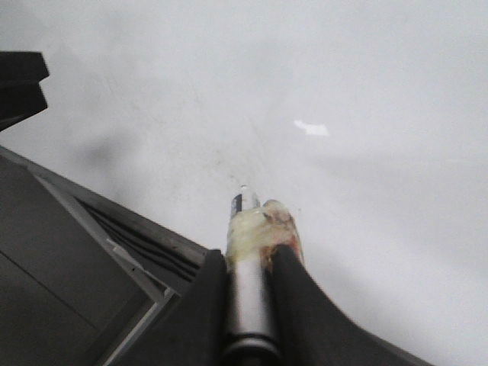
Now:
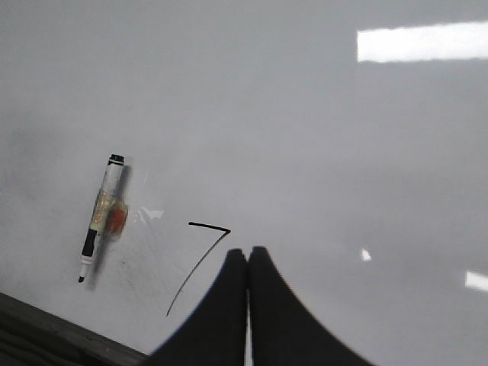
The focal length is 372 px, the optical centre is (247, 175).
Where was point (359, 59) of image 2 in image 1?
out of view
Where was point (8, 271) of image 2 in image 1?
[127, 184]
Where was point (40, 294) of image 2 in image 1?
[157, 207]
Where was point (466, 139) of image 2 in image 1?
out of view
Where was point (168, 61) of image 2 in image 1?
out of view
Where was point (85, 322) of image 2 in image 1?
[201, 237]
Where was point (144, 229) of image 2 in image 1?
[252, 137]
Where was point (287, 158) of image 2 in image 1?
[460, 11]
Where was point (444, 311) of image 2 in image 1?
out of view
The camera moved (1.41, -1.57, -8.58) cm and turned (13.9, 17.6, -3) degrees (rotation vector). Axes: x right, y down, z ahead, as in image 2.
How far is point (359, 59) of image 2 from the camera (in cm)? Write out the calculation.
Match in image 1: out of view, so can't triangulate
Estimated depth ≈ 32.5 cm
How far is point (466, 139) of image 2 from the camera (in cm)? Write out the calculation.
Match in image 1: out of view, so can't triangulate
Estimated depth ≈ 28.2 cm
